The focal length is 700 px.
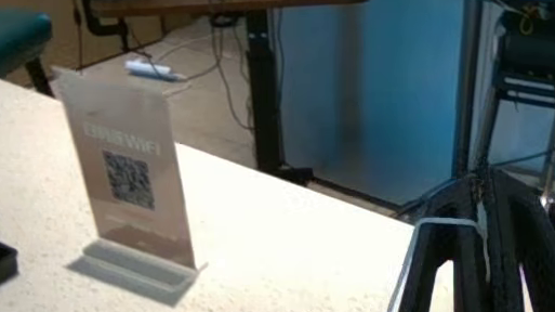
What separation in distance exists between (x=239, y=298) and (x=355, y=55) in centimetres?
143.8

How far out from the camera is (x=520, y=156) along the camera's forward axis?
5.118 feet

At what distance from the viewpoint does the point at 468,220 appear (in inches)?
4.02

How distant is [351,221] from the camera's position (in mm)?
626

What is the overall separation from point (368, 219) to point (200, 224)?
147 mm

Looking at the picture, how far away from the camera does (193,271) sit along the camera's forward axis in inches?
22.90

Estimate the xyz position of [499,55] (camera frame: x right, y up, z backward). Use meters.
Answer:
(0.429, 0.196, -1.329)

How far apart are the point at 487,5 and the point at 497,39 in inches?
15.43

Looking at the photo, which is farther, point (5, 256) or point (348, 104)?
point (348, 104)

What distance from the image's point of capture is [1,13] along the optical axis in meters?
1.934

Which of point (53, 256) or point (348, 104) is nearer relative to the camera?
point (53, 256)

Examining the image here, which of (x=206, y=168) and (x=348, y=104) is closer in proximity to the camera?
(x=206, y=168)

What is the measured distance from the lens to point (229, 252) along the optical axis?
600mm

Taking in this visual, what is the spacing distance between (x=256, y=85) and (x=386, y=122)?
0.420m

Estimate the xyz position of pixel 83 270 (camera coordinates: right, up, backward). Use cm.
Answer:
(-15.1, -9.3, -59.8)

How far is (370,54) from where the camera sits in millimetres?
1878

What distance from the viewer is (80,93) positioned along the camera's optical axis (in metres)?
0.551
